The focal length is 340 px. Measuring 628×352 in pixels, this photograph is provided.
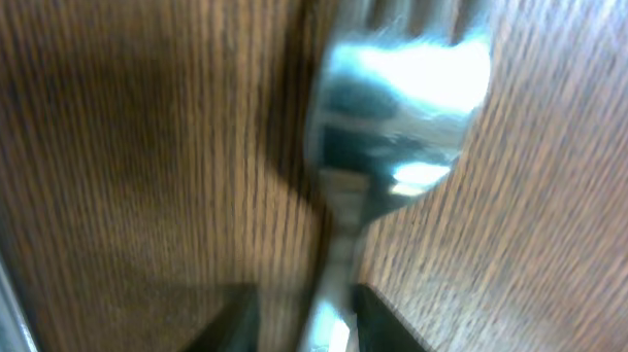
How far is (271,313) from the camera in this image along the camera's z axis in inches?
3.83

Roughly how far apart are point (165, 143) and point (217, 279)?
1.59 inches

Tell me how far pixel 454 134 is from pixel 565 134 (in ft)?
0.100

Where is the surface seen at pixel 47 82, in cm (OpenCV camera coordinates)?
(-5.7, -2.0, 6.9)

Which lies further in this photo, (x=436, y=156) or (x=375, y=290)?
(x=375, y=290)

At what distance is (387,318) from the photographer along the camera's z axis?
0.233ft

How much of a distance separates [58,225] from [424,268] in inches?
3.82

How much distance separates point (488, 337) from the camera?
4.06 inches

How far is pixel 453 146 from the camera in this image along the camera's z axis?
0.223ft

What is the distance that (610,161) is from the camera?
0.079 metres

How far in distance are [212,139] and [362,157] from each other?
3.4 cm

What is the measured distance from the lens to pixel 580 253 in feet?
0.297

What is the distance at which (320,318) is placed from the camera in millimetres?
97

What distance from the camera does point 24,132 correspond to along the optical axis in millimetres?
74

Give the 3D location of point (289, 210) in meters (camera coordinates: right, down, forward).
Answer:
(-0.006, 0.009, 0.083)

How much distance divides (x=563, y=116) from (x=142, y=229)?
10.3 cm

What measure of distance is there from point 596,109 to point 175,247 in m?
0.105

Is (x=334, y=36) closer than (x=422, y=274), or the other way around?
(x=334, y=36)

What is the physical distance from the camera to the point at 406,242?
8.8 cm

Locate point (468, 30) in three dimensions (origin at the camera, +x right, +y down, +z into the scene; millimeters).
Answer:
(29, -28, 64)

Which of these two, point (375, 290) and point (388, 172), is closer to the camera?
point (388, 172)
